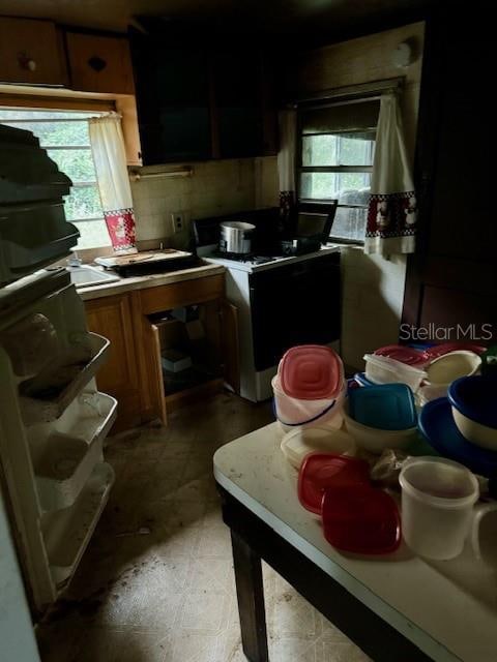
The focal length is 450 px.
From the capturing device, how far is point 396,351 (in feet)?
4.49

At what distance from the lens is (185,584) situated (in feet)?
5.57

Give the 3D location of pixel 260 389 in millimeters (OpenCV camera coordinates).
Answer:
(77, 379, 2922)

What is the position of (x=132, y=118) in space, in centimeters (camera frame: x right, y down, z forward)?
(-68, -124, 263)

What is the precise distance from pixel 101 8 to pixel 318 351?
2047mm

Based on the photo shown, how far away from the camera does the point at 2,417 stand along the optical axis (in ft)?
4.10

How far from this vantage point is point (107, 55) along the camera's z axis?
2.42m

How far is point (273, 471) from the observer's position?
1027 mm

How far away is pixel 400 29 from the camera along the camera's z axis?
8.50 feet

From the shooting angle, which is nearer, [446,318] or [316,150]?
[446,318]

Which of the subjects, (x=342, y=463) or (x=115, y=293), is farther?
(x=115, y=293)

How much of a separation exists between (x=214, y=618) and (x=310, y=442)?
0.94 m

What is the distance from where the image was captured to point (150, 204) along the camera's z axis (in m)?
3.09

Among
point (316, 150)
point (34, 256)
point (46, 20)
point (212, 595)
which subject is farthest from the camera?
point (316, 150)

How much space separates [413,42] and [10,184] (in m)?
2.39

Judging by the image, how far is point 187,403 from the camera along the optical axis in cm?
299

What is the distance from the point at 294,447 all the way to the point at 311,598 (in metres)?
0.30

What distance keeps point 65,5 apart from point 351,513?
7.93 ft

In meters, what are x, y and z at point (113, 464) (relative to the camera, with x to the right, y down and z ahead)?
(-0.73, 0.72, 2.43)

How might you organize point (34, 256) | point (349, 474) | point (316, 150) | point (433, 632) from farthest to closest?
point (316, 150), point (34, 256), point (349, 474), point (433, 632)

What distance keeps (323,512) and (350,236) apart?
2671mm

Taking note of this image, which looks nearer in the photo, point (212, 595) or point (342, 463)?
point (342, 463)

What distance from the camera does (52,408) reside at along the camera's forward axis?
1.33 metres
